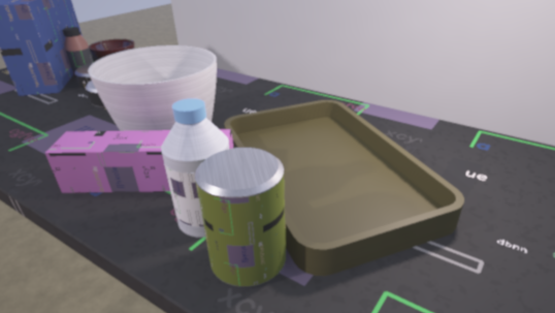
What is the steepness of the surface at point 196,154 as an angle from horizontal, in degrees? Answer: 54
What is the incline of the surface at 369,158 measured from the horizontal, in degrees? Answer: 0
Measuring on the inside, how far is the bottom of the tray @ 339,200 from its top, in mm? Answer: 27
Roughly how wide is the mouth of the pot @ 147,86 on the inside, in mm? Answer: 165
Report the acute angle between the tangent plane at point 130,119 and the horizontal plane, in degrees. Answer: 77
